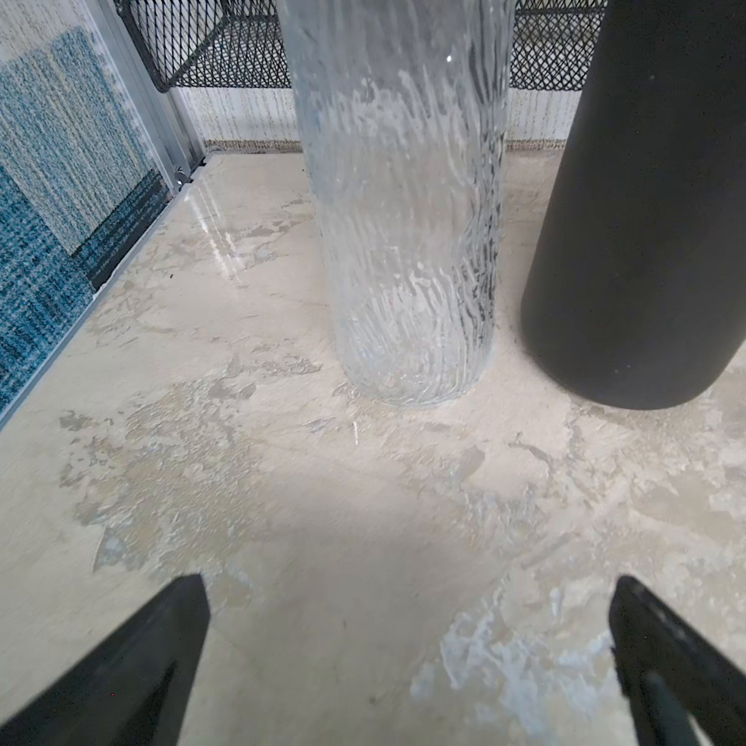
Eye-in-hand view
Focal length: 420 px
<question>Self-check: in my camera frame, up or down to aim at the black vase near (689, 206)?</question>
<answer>up</answer>
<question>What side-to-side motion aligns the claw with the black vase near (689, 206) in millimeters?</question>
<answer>right 91</answer>
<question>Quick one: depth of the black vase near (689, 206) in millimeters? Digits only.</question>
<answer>130</answer>
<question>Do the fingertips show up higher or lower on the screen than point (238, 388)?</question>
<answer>lower</answer>
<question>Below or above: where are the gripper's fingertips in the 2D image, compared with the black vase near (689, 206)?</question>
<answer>below</answer>
